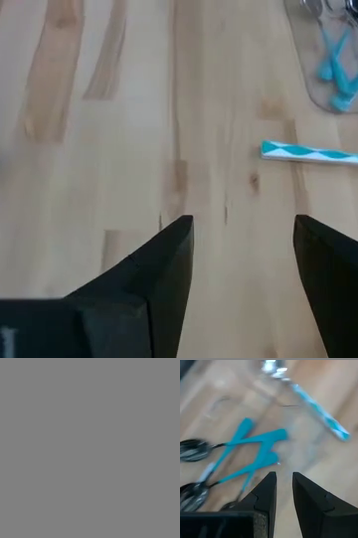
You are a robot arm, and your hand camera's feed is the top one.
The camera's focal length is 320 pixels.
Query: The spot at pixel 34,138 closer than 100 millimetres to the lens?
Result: no
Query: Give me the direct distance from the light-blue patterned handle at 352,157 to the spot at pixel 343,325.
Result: 250 millimetres
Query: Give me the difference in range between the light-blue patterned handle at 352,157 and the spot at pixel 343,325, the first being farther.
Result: 210 millimetres
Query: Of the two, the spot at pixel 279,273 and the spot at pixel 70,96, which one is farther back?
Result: the spot at pixel 70,96
